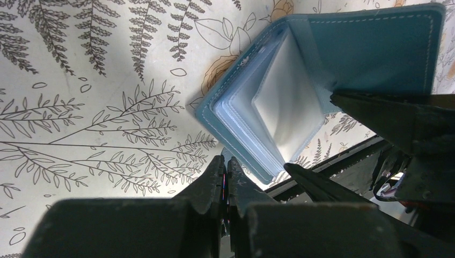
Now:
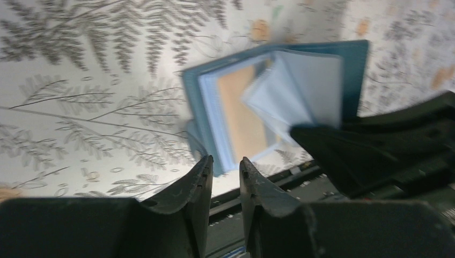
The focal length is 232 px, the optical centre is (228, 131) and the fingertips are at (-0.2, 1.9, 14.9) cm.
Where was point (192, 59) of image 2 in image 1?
[194, 53]
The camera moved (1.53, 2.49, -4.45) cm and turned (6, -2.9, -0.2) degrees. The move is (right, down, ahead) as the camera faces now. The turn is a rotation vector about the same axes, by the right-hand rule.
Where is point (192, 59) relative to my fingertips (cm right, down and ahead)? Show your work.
In image 1: (194, 53)
Lens distortion: small
Corrected for the turn = (194, 53) rotated by (-6, 2.9, 0.2) degrees = (207, 80)
Disparity in y = 80 - 59 = 21 px
Pixels from centre = 80 - 131 = -51 px
Depth = (focal length * move down - pixels from centre * move ahead) / disparity = (232 * 2.49 - (-51) * (-4.45)) / 21 = (577.68 - 226.95) / 21 = 350.73 / 21 = 16.7 cm
Right of the camera = (x - centre x) * depth / focal length = (192 - 228) * 16.7 / 232 = -2.6 cm
Down from the camera = (y - centre y) * depth / focal length = (59 - 131) * 16.7 / 232 = -5.2 cm
From the fingertips = (right, down, depth) - fingertips = (-2.6, -5.2, 16.7) - (-0.2, 1.9, 14.9) = (-2.4, -7.1, 1.8) cm
Between the fingers? no
